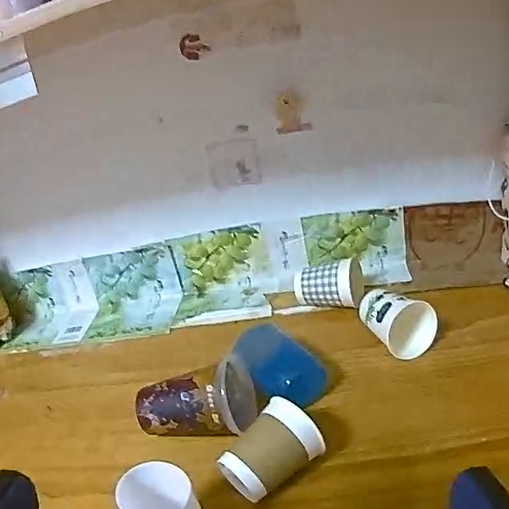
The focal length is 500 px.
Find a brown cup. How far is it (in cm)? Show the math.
Pixel: (285, 437)
Opposite edges: (238, 491), (306, 414)
Apparent size = √((306 − 238)² + (491 − 414)²) = 103 px
Physical size ≈ 9.0 cm
Depth = focal length × physical size ÷ apparent size = 500 × 9.0 ÷ 103 = 43.7 cm
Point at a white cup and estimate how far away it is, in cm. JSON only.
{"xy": [155, 496], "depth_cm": 38.3}
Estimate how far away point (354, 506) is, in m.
0.42
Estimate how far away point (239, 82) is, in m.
0.62
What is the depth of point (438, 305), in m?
0.65
